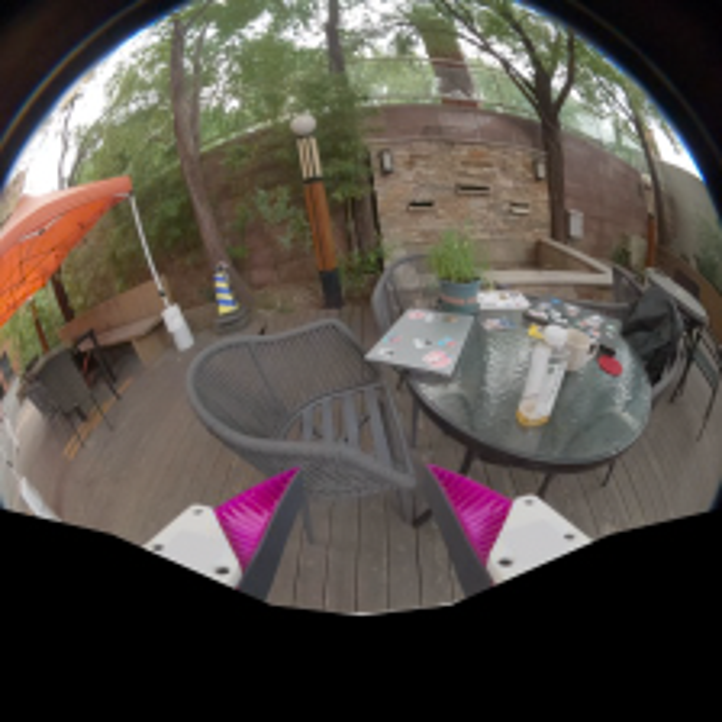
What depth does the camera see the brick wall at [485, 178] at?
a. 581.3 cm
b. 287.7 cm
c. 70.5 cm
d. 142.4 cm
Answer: b.
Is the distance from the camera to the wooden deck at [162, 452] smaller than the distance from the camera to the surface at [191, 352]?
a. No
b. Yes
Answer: b.
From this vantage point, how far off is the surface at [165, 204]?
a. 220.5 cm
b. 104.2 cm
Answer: a.
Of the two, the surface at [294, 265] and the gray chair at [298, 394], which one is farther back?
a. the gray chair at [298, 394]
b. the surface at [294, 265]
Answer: b.
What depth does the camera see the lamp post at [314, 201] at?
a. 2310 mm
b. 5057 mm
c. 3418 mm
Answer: a.
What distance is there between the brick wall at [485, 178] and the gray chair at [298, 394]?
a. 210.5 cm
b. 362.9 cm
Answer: b.
